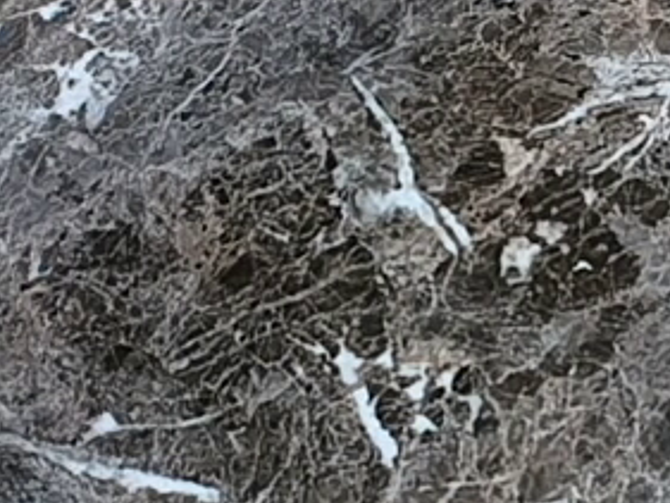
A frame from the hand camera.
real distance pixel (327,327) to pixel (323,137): 0.06 m.
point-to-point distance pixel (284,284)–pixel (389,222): 0.04 m.
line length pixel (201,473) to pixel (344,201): 0.10 m.
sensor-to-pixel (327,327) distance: 0.26 m.
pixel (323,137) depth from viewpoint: 0.27 m.
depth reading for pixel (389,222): 0.27 m.
